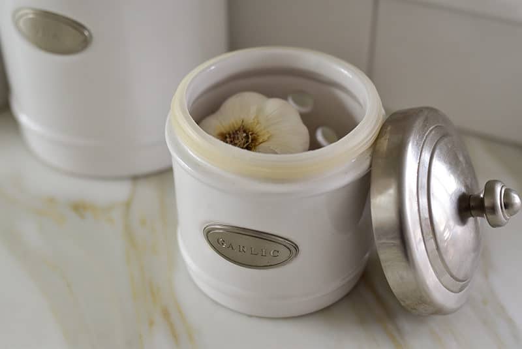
The z-distance from the camera to the lid rim at 410,212 is 541 millimetres.
The actual distance between the canister rim at 276,162 and the lid rim at 410,212 is close to 73 millimetres.
Physically, the canister rim at 276,162 is about 113 millimetres in length.
The longest side of the lid rim at 410,212 is approximately 105 millimetres.
